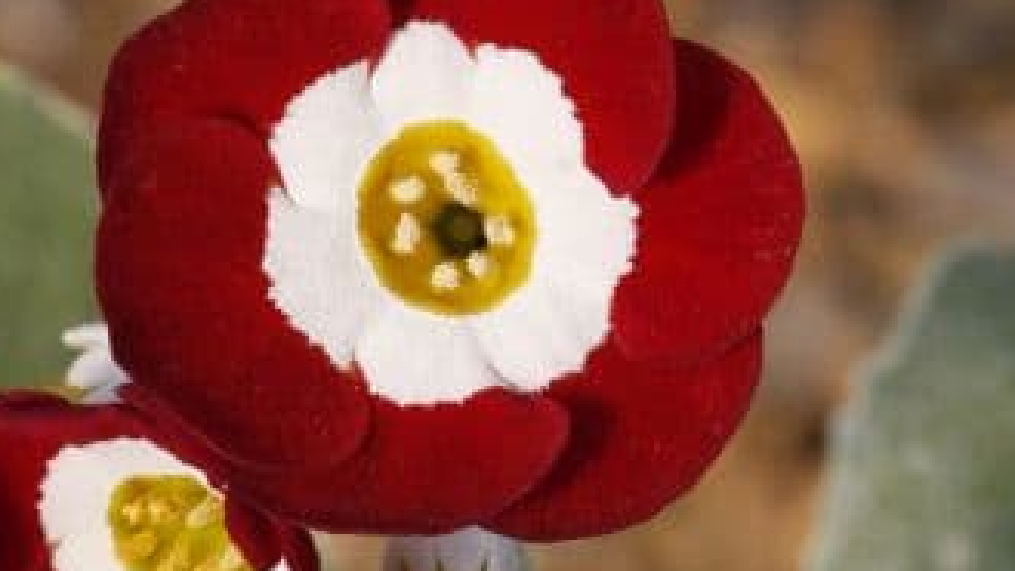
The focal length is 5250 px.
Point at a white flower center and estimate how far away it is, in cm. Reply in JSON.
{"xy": [399, 229], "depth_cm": 20.3}
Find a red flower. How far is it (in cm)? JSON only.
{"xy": [442, 214], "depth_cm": 20.5}
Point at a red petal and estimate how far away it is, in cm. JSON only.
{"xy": [217, 304], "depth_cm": 19.7}
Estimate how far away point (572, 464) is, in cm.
19.9
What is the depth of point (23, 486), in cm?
20.7
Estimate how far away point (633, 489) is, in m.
0.20
